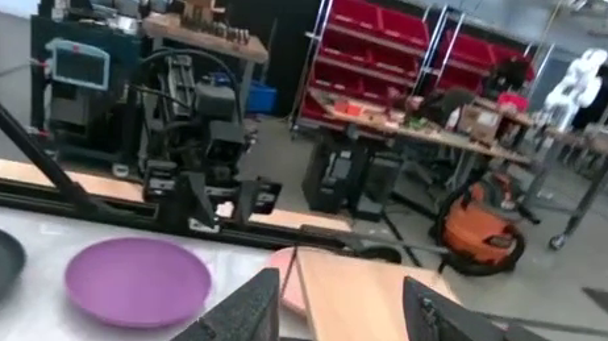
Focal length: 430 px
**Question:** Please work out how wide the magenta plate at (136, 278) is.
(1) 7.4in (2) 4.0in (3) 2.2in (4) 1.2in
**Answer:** 1

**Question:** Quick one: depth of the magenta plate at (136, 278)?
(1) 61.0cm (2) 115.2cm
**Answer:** 1

